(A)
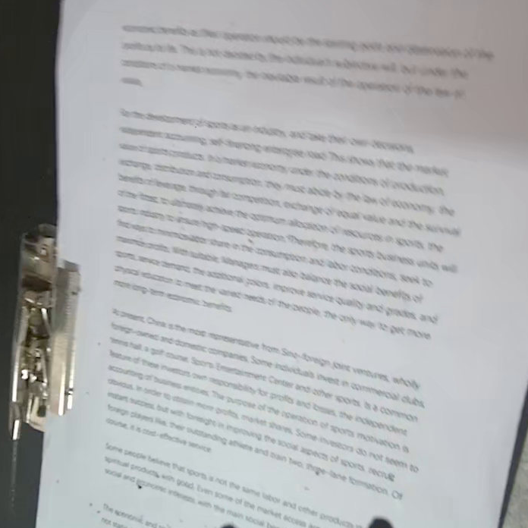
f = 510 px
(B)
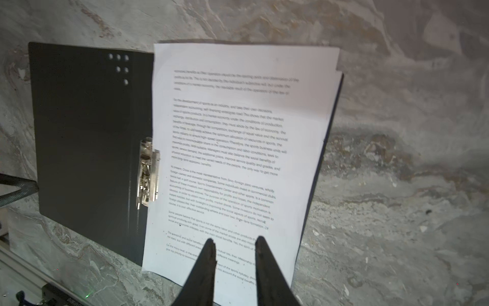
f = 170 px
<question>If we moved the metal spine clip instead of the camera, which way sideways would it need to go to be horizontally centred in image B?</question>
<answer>right</answer>
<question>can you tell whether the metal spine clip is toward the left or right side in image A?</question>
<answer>left</answer>
